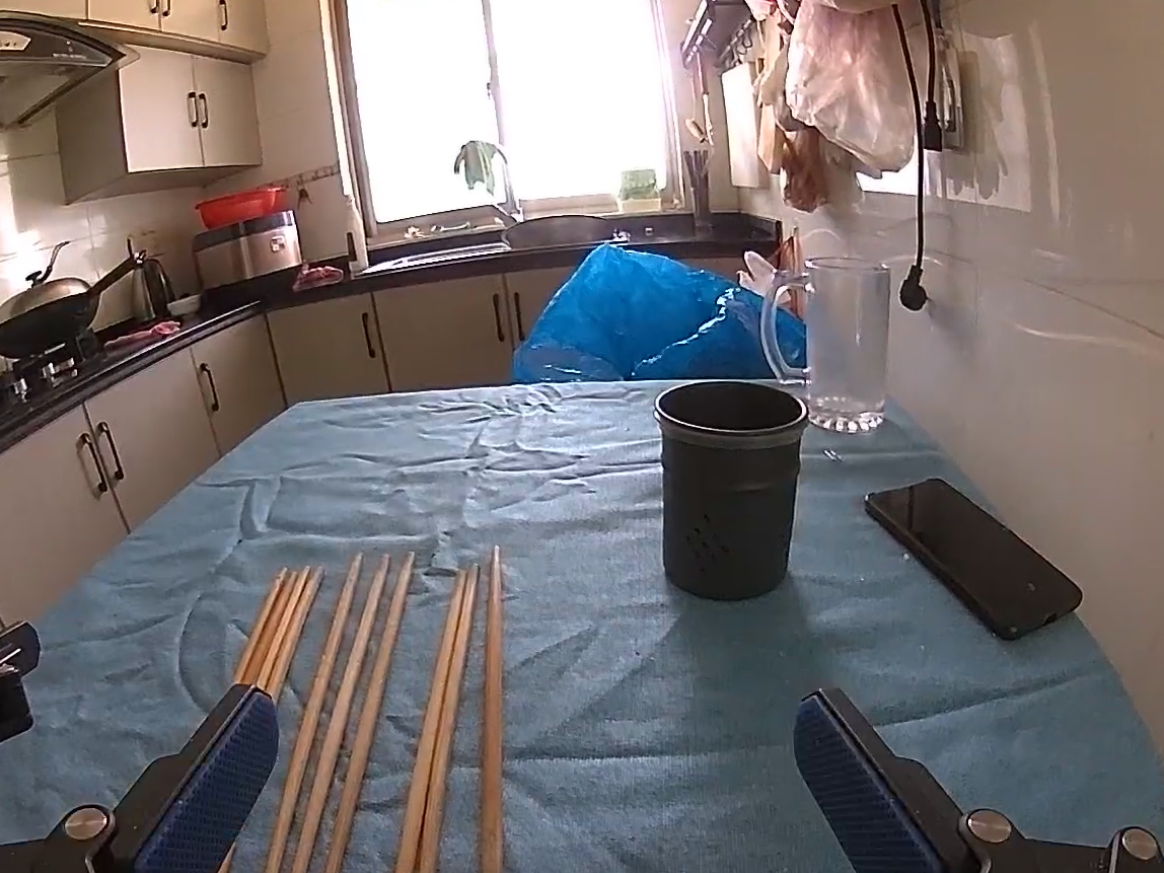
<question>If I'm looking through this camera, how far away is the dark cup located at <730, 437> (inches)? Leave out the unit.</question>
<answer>11.1</answer>
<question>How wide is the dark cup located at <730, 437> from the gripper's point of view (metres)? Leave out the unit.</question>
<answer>0.070</answer>
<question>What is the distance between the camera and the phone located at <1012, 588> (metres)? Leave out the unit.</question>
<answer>0.280</answer>
